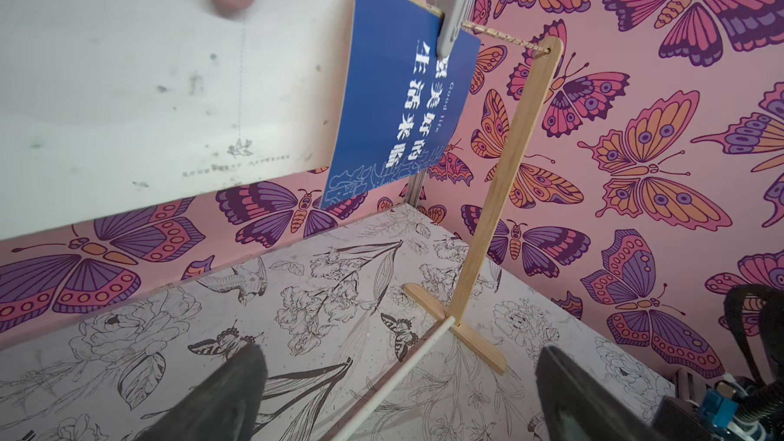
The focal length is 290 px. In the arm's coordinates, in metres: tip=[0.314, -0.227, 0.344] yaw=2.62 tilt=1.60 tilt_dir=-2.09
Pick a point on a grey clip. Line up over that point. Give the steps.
Grey clip: pixel (454, 17)
Where the gripper would land: below the picture
Error right in the picture ~ 0.008 m
Error up in the picture ~ 0.130 m
Picture right, in the arm's axes = (cos(yaw), sin(yaw)) = (cos(2.62), sin(2.62)) = (-0.867, 0.498)
Picture up, in the arm's axes = (-sin(yaw), cos(yaw)) = (-0.498, -0.867)
Move = error right * picture right + error up * picture up = 0.008 * (-0.867, 0.498) + 0.130 * (-0.498, -0.867) = (-0.072, -0.109) m
Goal = tip + move = (0.314, -0.227) + (-0.072, -0.109) = (0.242, -0.336) m
Distance to move = sqrt((-0.072)**2 + (-0.109)**2) = 0.131 m
Lined up before the move (within 0.02 m)? 0.131 >= 0.02, so no
